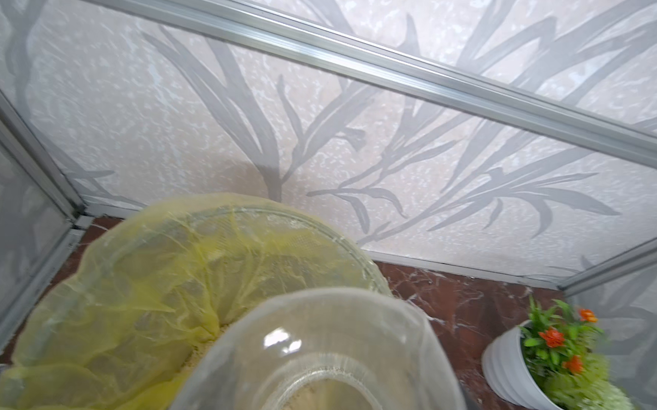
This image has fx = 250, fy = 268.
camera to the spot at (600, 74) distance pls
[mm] 309 millimeters.
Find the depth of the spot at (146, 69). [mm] The camera is 326 millimeters from the spot at (146, 69).
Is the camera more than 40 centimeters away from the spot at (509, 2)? no
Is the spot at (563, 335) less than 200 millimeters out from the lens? no
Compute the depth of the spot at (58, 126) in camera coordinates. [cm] Somewhere near 38.9 centimeters.
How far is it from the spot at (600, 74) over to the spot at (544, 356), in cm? approx 38.0 centimeters
